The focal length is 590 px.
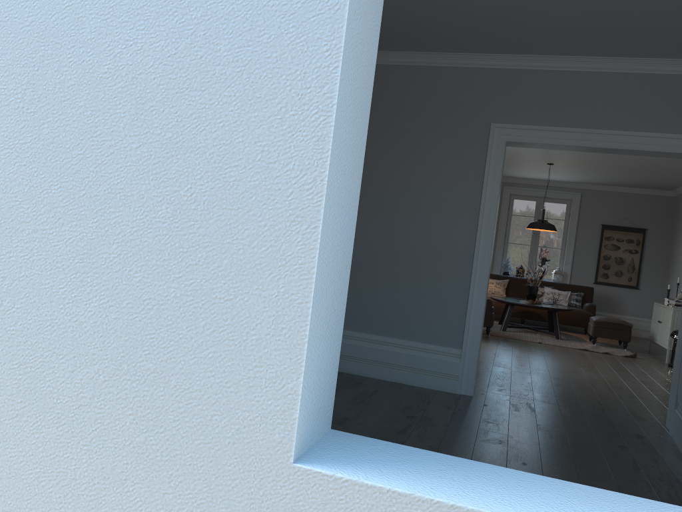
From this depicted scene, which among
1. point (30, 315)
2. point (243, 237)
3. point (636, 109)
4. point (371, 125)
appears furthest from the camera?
point (371, 125)

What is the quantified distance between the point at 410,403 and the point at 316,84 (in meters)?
3.69

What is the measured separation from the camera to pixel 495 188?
187 inches

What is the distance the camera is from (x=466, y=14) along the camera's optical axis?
3989 mm

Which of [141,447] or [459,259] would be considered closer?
[141,447]

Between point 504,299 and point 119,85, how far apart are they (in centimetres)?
900

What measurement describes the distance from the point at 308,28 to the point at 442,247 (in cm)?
405

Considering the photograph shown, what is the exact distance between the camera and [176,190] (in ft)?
3.29

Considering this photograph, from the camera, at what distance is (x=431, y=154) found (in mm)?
4911

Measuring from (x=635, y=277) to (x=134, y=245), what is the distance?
11.6 metres

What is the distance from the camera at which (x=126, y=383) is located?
1.02 m

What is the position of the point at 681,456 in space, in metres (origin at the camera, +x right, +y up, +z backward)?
(2.21, -1.32, -3.84)

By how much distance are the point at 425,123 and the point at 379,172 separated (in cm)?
56

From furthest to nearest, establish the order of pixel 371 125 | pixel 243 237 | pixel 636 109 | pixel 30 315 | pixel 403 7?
pixel 371 125 > pixel 636 109 > pixel 403 7 > pixel 30 315 > pixel 243 237

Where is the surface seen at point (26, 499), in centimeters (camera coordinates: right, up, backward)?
(-58, -45, -108)

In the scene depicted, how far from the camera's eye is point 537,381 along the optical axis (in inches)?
224

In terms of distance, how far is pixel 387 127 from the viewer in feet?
16.5

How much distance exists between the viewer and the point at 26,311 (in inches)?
42.9

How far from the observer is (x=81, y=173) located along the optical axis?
1.06m

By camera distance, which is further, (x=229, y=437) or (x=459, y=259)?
(x=459, y=259)

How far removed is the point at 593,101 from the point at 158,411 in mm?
4448

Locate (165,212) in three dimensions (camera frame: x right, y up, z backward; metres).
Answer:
(-0.30, 0.07, -1.01)

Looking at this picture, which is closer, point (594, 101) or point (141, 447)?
point (141, 447)
